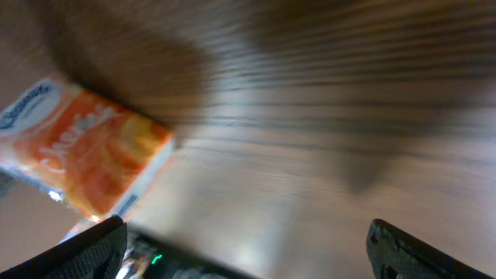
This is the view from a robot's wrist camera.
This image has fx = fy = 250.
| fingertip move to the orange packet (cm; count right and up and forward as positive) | -7, 2, 3 |
